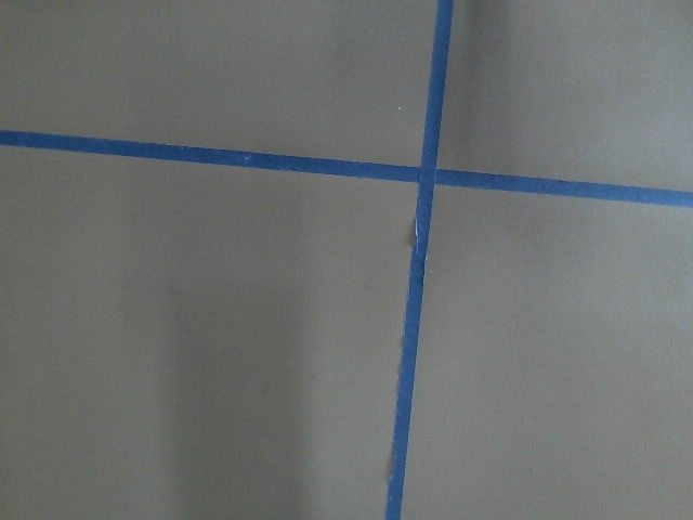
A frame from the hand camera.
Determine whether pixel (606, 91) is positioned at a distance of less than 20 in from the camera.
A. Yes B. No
A
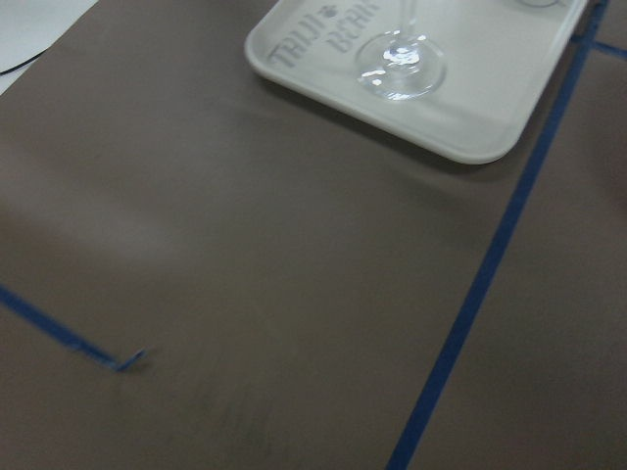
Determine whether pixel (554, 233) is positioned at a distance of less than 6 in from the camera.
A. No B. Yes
A
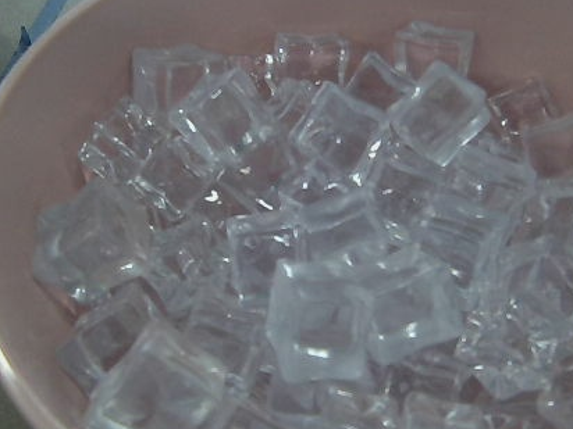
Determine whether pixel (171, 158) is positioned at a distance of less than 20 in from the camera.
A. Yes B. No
A
